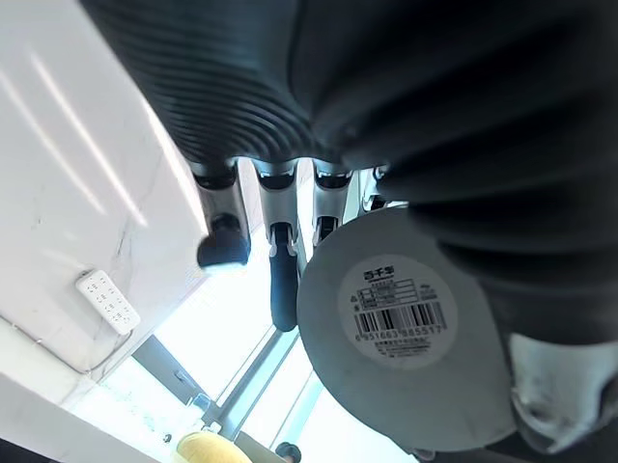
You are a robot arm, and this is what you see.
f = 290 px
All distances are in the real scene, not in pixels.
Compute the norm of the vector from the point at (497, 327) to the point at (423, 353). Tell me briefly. 0.026 metres
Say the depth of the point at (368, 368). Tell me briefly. Around 0.107 metres.
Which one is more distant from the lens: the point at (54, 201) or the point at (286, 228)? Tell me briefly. Farther: the point at (54, 201)
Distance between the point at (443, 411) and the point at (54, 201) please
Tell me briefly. About 0.737 metres, straight-line.
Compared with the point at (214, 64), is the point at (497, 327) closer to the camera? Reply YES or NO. NO
